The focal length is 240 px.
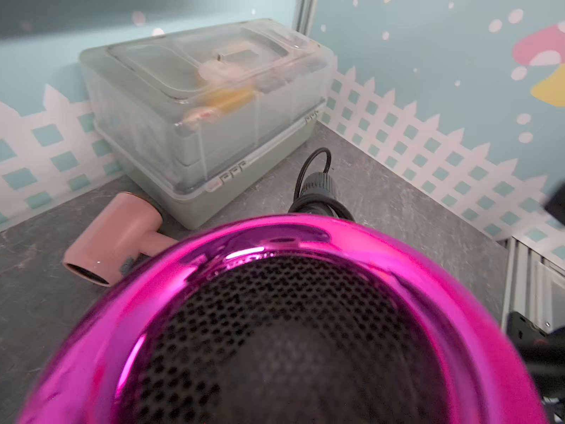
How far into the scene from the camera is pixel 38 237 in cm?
37.2

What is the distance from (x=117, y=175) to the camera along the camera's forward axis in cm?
48.5

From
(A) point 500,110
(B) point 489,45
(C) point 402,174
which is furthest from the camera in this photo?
(C) point 402,174

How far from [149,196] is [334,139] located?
1.604 feet

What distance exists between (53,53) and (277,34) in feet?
1.186

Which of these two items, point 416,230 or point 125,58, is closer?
point 125,58

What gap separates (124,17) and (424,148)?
0.677m

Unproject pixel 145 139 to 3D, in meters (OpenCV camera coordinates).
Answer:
(-0.178, -0.089, 0.311)

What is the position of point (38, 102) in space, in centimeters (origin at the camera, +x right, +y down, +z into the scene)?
(-35.2, -14.8, 34.6)

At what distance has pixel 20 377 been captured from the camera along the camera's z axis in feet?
0.927

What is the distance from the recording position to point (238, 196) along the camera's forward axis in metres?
0.490

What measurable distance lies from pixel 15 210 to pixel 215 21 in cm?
47.4

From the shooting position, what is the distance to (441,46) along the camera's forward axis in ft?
1.591

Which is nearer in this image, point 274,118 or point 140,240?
point 140,240

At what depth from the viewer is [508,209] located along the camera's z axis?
557 millimetres

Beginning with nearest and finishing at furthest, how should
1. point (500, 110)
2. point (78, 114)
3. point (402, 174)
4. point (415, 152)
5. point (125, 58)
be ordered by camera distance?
point (125, 58) → point (78, 114) → point (500, 110) → point (415, 152) → point (402, 174)

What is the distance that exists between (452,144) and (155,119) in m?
0.635

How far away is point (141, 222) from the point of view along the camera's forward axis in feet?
1.161

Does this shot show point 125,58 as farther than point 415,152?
No

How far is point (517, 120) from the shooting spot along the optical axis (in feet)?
1.534

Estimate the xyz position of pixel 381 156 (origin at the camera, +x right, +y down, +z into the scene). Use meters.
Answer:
(0.299, -0.157, 0.701)

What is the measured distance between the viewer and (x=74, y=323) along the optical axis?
31.9 cm

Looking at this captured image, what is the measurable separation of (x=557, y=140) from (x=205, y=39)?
68.4cm
